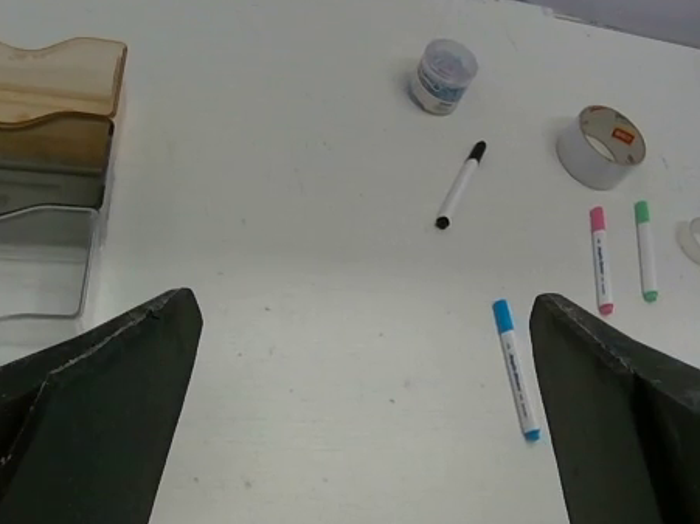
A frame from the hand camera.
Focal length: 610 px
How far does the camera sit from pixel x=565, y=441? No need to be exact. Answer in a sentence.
From where the picture was taken, pixel x=565, y=441 is about 0.12 m away.
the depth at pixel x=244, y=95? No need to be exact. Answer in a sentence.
Along the camera's viewing axis, pixel x=244, y=95 is 0.59 m out.
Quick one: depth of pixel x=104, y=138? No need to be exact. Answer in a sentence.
Relative to the camera, pixel x=104, y=138 sits at a depth of 0.47 m.
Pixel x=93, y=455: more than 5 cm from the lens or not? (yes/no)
Yes
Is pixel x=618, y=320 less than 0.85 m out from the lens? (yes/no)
Yes
